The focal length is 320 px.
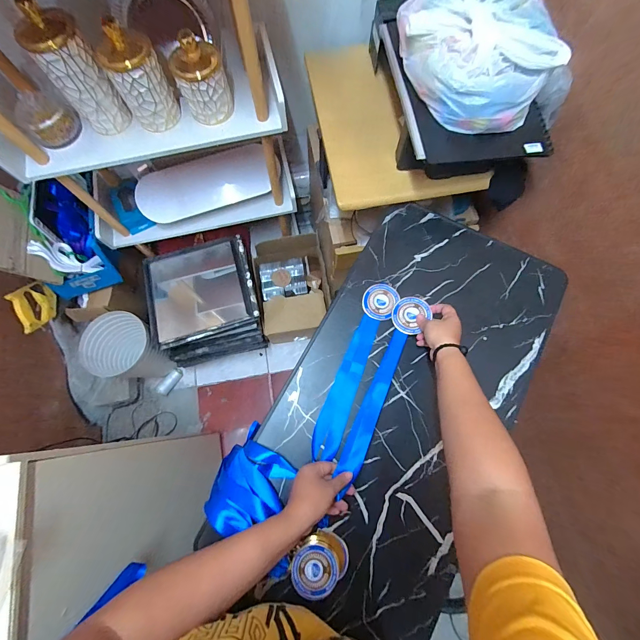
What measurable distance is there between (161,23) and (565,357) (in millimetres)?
1211

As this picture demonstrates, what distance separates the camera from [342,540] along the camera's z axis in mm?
530

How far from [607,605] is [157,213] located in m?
1.542

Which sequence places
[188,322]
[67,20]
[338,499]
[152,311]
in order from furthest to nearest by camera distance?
[188,322] → [152,311] → [67,20] → [338,499]

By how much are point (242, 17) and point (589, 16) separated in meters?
0.575

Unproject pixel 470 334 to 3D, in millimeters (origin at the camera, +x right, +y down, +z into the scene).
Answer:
(294, 29, 621)

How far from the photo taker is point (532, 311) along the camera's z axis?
630 mm

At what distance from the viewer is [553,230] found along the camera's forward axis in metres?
0.655

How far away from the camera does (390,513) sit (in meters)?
0.544

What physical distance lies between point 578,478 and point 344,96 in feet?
3.473

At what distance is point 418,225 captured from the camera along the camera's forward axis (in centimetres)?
68.4

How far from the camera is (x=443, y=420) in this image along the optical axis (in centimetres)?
43.9

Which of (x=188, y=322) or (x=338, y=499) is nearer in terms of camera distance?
(x=338, y=499)

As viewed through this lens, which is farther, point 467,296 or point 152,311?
point 152,311

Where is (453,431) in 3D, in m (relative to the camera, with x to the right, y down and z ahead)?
(0.173, 0.144, 0.410)

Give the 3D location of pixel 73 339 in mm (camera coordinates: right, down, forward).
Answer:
(-948, 75, 1221)

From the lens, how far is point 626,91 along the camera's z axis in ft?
1.568

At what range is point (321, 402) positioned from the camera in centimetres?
59.8

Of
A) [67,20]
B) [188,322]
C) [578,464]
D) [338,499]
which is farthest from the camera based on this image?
[188,322]

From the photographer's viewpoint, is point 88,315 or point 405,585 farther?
point 88,315

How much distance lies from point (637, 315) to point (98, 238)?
133.7 cm

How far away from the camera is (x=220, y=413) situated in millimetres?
1313

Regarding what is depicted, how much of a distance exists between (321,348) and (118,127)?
2.333ft
